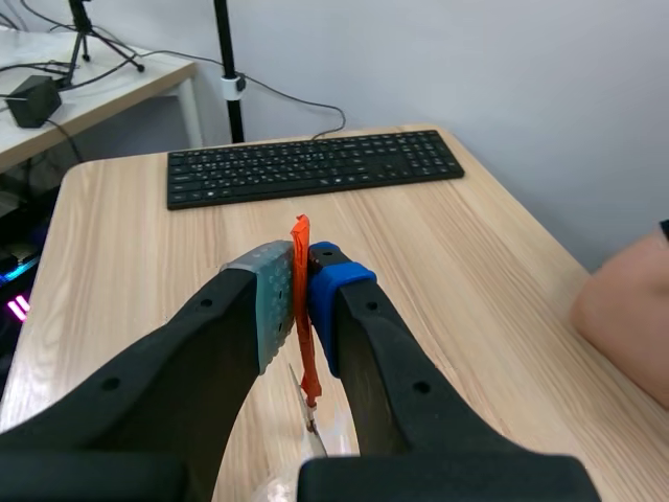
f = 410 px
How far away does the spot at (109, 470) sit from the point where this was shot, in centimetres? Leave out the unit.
4.3
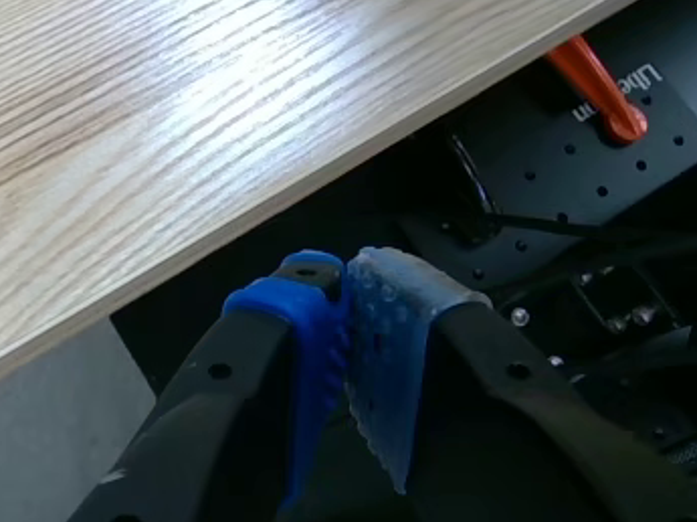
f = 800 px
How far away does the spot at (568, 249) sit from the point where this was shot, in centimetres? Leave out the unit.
43.5
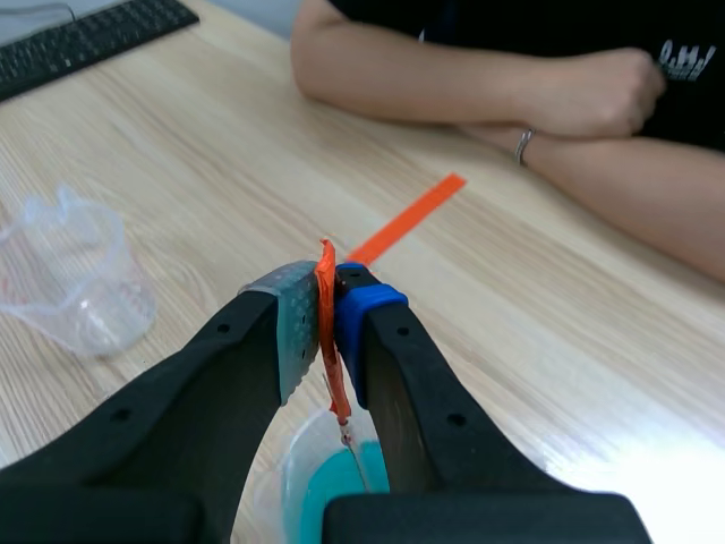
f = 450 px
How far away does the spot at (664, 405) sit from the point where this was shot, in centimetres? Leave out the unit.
30.5
